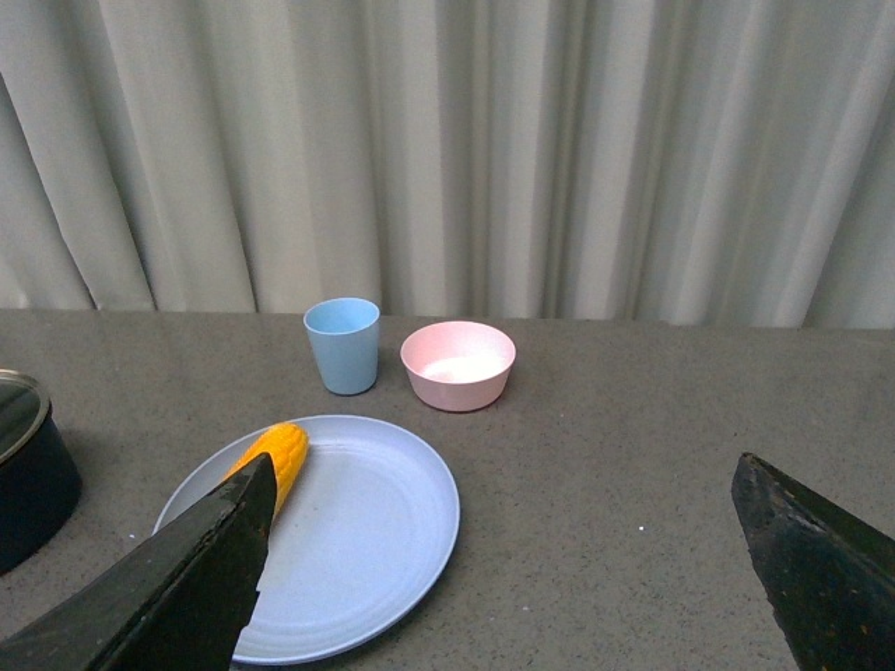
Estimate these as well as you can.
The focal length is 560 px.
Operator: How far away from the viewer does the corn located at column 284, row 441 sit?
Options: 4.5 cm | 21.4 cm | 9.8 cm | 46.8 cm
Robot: 46.8 cm
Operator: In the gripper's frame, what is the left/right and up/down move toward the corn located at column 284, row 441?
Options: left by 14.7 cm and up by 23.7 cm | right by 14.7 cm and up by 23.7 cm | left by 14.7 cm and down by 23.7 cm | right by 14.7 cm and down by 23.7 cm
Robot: left by 14.7 cm and down by 23.7 cm
